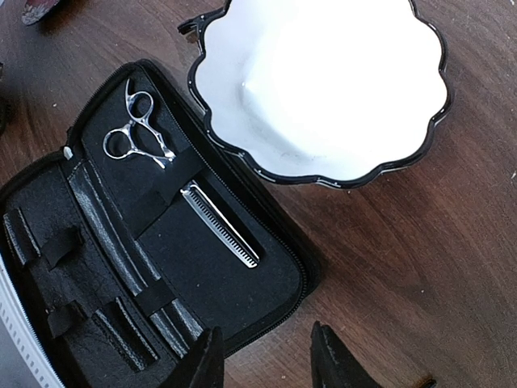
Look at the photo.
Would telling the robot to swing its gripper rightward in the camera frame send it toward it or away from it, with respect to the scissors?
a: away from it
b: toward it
a
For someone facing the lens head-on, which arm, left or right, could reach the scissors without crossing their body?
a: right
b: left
a
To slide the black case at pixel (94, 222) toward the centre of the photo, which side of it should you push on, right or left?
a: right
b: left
b
